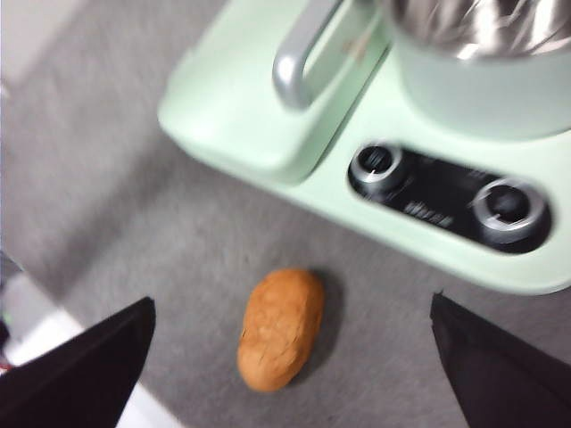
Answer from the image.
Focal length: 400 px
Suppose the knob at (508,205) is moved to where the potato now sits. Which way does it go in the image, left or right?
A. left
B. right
A
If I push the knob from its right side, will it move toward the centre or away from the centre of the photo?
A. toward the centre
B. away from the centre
A
